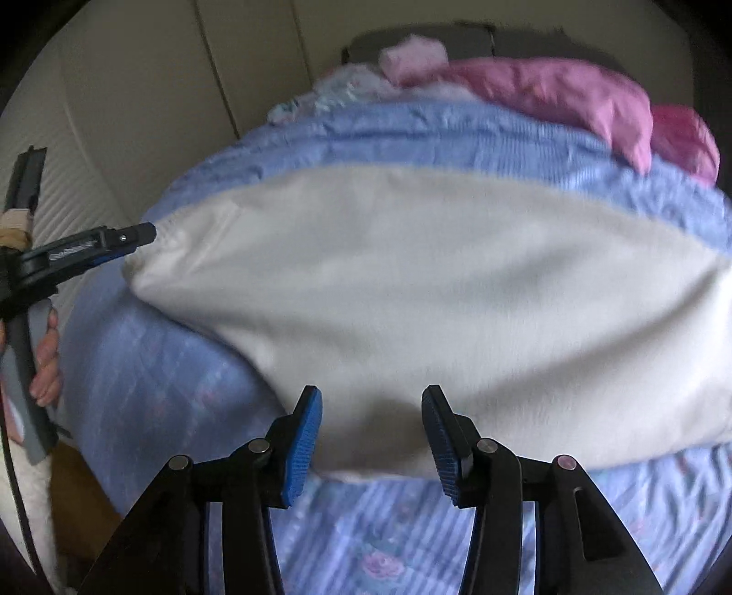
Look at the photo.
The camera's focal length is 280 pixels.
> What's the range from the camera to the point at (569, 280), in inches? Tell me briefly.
6.5in.
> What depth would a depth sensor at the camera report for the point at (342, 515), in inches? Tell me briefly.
4.5in or so.
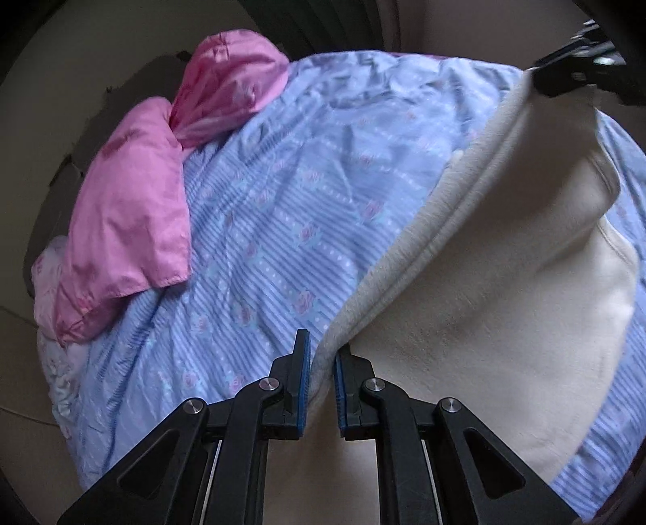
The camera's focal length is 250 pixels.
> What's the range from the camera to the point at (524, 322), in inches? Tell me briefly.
4.5in.
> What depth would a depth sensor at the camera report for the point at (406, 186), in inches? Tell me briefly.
8.4in or so.
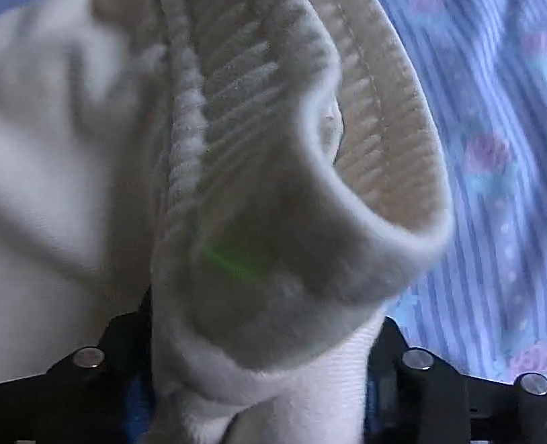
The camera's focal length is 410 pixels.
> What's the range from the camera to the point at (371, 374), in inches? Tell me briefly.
3.2in.
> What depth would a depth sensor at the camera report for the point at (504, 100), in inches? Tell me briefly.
6.0in or so.
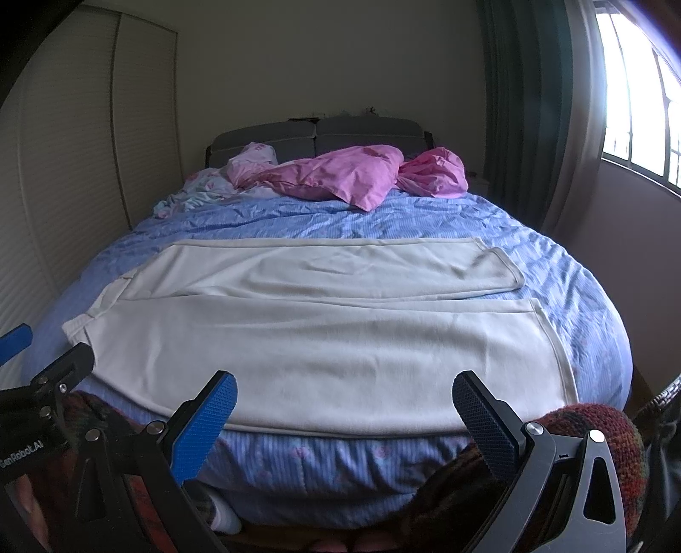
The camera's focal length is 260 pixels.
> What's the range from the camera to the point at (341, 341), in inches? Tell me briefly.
14.2in.
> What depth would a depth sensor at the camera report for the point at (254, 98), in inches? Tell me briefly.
66.7in or so.
